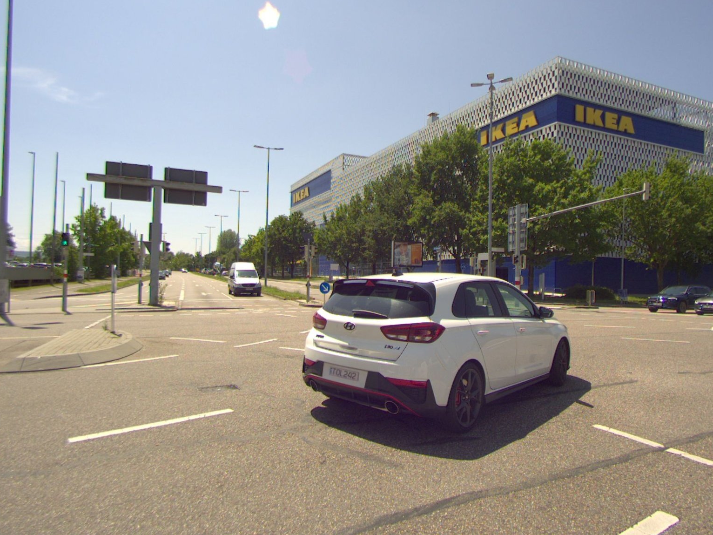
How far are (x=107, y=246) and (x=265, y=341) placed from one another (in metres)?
65.8

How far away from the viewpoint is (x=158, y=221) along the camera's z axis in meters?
23.1

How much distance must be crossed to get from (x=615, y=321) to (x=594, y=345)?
21.3 ft

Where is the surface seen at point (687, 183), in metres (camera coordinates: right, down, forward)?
(28.81, -7.05, 40.00)

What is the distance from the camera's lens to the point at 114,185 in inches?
886

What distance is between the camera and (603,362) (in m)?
7.60

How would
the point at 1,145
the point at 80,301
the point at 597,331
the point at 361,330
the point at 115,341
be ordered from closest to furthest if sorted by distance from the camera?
the point at 361,330 → the point at 115,341 → the point at 597,331 → the point at 1,145 → the point at 80,301

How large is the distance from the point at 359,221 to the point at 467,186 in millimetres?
23945

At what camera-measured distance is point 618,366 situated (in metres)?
7.39

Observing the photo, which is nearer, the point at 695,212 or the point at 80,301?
the point at 80,301

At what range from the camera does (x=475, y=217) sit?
45.7m

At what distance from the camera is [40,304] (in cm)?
1911

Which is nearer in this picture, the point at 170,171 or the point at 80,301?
the point at 80,301

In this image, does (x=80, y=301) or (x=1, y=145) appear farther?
(x=80, y=301)

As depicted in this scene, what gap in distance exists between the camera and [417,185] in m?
59.6

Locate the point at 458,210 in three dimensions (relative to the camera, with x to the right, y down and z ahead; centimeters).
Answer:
(1098, -597, 4966)

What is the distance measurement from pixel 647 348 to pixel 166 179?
839 inches

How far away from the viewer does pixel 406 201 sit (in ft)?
222

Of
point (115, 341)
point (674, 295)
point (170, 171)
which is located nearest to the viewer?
point (115, 341)

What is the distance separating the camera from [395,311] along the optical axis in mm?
3847

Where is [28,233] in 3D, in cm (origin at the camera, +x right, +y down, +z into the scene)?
(-3773, -376, 5254)

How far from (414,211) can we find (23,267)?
43966mm

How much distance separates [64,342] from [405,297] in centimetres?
638
